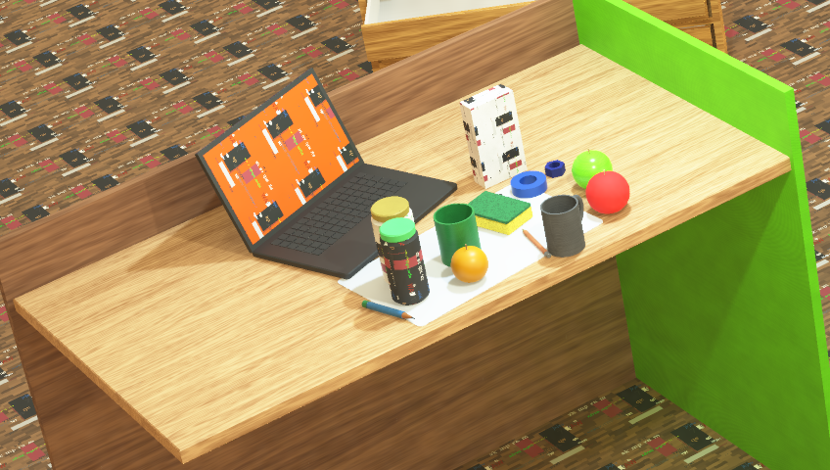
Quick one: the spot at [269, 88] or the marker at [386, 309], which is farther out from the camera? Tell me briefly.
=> The spot at [269, 88] is the more distant one.
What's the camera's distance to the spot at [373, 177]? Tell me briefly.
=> Approximately 544 cm.
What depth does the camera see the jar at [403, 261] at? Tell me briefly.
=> It's roughly 500 cm from the lens.
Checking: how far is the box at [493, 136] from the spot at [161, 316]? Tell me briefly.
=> Roughly 68 cm in a straight line.
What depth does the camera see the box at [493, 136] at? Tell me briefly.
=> Estimated at 532 cm.
